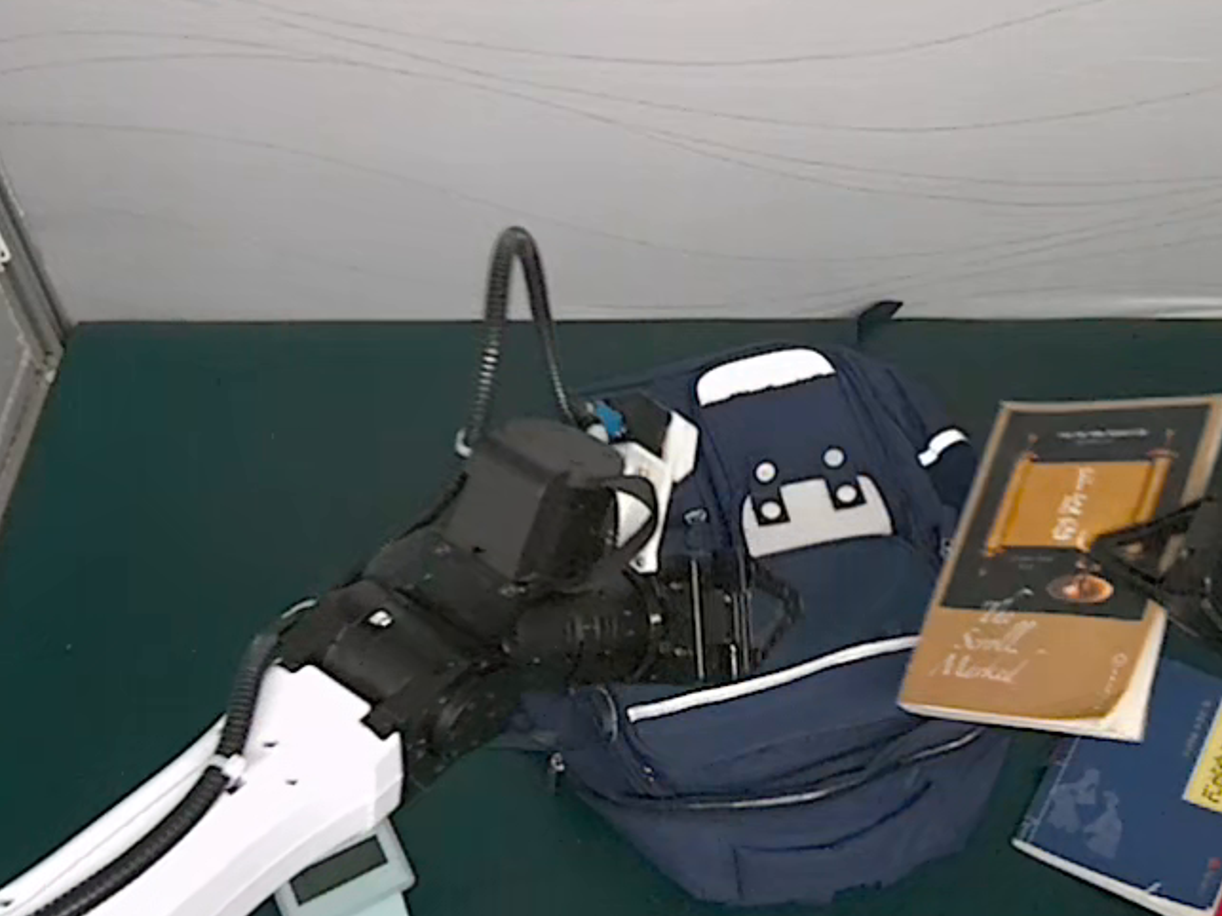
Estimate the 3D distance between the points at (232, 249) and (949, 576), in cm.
70.9
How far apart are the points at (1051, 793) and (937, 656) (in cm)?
21.4
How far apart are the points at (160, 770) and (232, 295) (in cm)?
79.8
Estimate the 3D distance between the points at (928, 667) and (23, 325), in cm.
87.0
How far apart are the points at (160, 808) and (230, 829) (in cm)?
2.6
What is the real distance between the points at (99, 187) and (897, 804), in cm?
80.2
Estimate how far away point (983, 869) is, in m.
0.923
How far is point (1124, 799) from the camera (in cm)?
93.9
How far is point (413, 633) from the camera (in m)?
0.568
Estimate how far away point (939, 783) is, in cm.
90.3
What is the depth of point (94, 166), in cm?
113.3
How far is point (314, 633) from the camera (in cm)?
55.9
